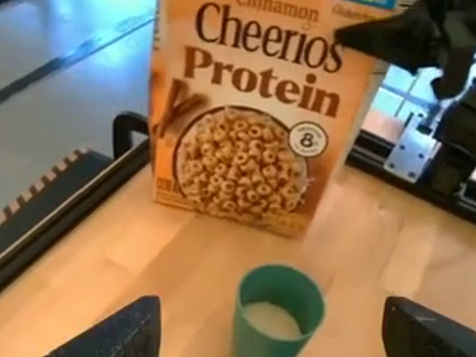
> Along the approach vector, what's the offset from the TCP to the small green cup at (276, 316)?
The small green cup at (276, 316): 32.2 cm.
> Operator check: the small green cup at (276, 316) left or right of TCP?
Looks like right.
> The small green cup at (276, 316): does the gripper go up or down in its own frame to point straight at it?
It's down.
